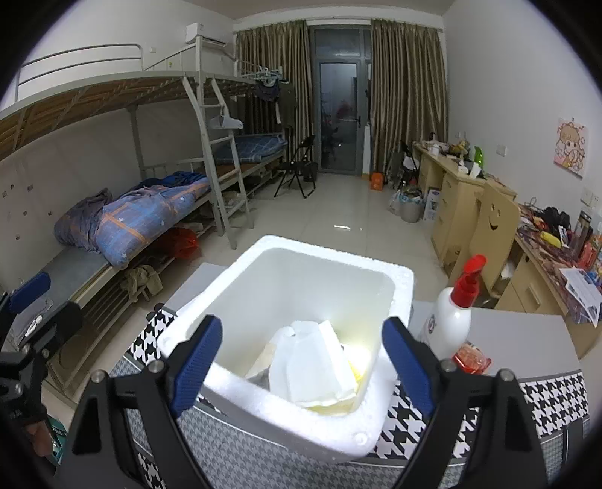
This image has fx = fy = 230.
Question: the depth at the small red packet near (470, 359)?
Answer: The depth is 25.0 cm.

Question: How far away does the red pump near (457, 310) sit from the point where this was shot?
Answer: Roughly 18.8 cm.

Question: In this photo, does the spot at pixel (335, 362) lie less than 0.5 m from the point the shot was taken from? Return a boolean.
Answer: true

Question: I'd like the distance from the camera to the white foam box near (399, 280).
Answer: Roughly 20.3 cm.

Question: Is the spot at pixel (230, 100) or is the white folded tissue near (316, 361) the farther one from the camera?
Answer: Farther: the spot at pixel (230, 100)

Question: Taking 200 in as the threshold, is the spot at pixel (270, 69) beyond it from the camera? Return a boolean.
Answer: false

